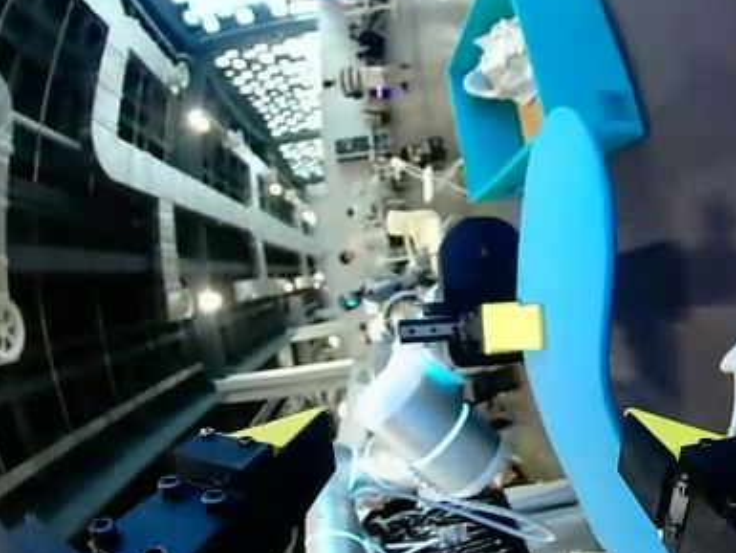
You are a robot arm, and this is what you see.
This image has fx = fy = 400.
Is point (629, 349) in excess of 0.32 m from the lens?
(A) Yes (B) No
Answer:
A
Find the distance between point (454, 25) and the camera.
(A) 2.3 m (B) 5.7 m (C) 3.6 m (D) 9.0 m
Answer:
C
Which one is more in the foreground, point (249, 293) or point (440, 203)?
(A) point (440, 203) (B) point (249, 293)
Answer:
A
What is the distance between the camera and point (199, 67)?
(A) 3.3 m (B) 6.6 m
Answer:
B
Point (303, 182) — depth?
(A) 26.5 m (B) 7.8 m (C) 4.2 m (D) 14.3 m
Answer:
B
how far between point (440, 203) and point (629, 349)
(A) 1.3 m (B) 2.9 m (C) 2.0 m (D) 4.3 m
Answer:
D
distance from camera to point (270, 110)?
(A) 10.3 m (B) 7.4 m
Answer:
B
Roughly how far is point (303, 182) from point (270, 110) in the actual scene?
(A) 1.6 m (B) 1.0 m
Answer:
A
